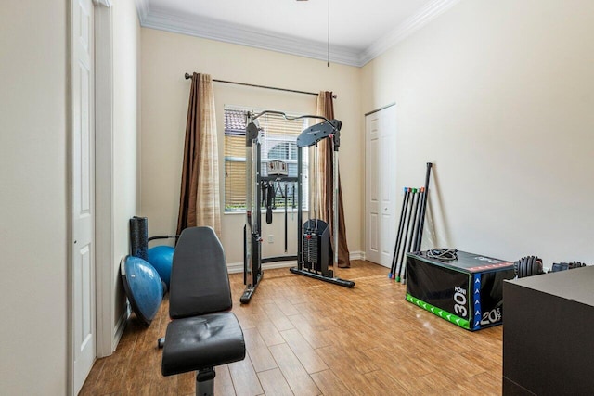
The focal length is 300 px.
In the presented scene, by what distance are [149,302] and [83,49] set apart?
188 centimetres

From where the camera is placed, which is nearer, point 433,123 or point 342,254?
point 433,123

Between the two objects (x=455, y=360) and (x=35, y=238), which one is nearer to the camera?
(x=35, y=238)

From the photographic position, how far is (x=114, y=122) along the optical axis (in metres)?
2.18

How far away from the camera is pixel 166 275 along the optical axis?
3.21 m

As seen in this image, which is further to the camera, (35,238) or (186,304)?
(186,304)

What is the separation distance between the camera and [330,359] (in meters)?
2.02

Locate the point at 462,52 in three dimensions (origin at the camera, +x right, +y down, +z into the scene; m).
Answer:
(1.73, -1.52, 3.14)

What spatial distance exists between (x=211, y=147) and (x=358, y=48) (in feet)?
9.07

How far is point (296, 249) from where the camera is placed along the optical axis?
4.53 meters

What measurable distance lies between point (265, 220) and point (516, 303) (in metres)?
3.35

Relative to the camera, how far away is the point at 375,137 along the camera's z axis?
4582 mm

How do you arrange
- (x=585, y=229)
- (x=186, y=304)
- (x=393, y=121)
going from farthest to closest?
(x=393, y=121), (x=585, y=229), (x=186, y=304)

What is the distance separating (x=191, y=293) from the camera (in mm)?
1726

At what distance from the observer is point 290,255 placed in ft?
14.6

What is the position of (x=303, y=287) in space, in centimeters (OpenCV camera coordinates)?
(7, 105, 353)

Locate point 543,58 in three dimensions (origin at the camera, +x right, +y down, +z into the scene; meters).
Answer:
(2.01, -1.13, 2.45)

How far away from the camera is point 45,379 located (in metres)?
1.21

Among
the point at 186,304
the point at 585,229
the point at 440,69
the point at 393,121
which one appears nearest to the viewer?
the point at 186,304

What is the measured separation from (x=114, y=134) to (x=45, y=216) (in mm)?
1142

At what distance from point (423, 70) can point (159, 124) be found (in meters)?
3.33

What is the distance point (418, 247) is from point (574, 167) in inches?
64.3

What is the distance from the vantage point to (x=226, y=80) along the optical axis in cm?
407
